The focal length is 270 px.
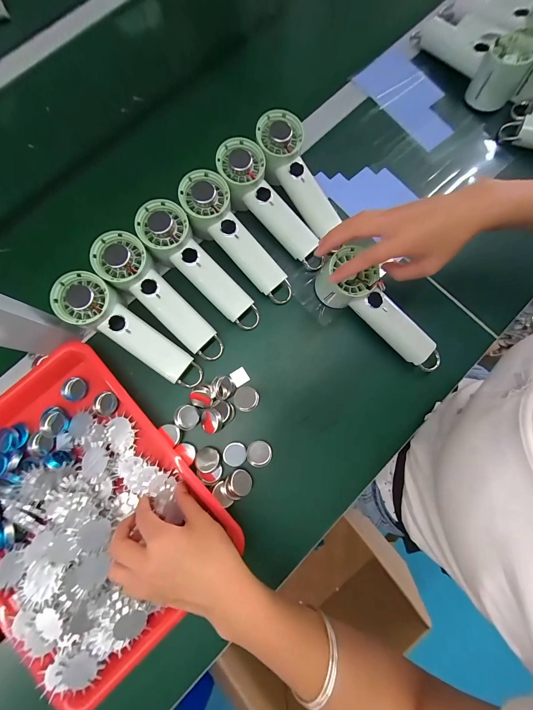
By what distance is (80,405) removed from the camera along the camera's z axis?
35.2 cm

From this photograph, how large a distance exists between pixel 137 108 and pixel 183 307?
117.0cm

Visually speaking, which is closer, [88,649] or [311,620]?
[311,620]

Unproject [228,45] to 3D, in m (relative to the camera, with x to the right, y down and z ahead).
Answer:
(-0.099, -0.806, 0.709)

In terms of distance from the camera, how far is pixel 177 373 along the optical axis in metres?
0.347

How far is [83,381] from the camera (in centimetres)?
35.8

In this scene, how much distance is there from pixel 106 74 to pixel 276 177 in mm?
1189

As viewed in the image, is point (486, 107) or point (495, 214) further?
point (486, 107)

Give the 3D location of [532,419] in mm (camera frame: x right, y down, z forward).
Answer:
(185, 45, 190)

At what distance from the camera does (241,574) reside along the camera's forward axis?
10.24 inches

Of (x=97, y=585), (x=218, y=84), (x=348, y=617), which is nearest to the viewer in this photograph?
(x=97, y=585)

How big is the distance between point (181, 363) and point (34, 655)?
13.20 inches

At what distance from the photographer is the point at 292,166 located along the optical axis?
1.248 ft

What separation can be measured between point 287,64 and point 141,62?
28.13 inches

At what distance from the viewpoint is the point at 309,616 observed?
0.261 m

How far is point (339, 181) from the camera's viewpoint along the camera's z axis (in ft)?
1.391

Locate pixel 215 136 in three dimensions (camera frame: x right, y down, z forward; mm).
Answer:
(-187, -797, 991)

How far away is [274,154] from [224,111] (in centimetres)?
73.3

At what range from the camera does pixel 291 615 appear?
0.253m

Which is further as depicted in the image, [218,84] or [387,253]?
[218,84]

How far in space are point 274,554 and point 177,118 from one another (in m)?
1.374

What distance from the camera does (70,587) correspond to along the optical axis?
284 millimetres

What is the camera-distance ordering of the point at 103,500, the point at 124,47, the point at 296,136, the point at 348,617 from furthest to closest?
the point at 124,47
the point at 348,617
the point at 296,136
the point at 103,500
